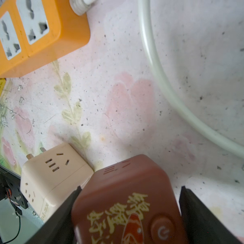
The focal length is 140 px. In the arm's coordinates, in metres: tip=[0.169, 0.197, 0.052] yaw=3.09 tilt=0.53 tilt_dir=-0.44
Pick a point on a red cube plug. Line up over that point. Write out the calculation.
Red cube plug: pixel (127, 190)
Where the gripper would land: (153, 163)
Error right in the picture ≈ 0.009 m (measured parallel to the ground, though from here the point appears left of the landing spot)
Error up in the picture ≈ 0.024 m (measured parallel to the ground, though from here the point appears below the landing spot)
Picture right, in the arm's axes = (cos(yaw), sin(yaw)) = (cos(3.09), sin(3.09)) = (-0.999, 0.052)
Picture up, in the arm's axes = (-sin(yaw), cos(yaw)) = (-0.052, -0.999)
Move = error right · picture right + error up · picture up = 0.009 · (-0.999, 0.052) + 0.024 · (-0.052, -0.999) = (-0.010, -0.024) m
New position = tip + move = (0.169, 0.197) + (-0.010, -0.024) = (0.159, 0.173) m
Distance to move = √((-0.010)² + (-0.024)²) = 0.026 m
Lined up before moving (within 0.02 m)? 0.026 ≥ 0.02, so no
